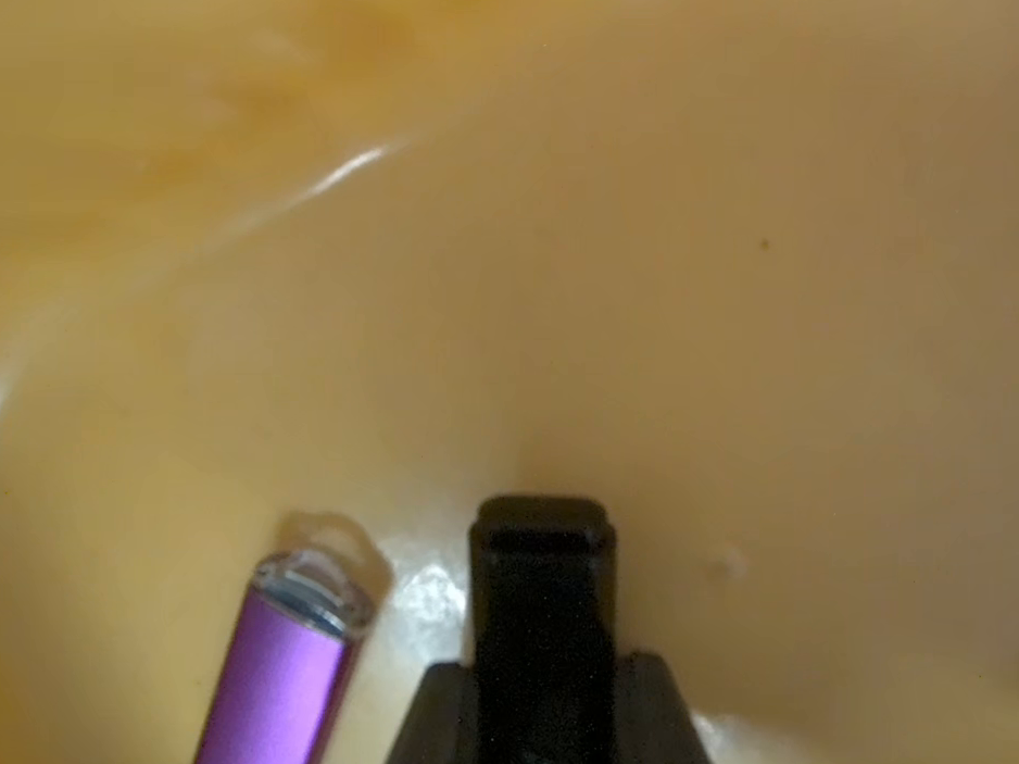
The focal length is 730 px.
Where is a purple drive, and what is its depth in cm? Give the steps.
Position in the image: (307, 611)
Opposite edges: (211, 703), (325, 745)
Span in pixels = √((325 − 211)² + (745 − 703)²) = 121 px
Actual span ≈ 1.7 cm
Depth = focal length × actual span / span in pixels = 730 × 1.7 / 121 = 10.3 cm
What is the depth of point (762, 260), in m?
0.089
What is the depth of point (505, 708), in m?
0.087
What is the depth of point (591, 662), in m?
0.086
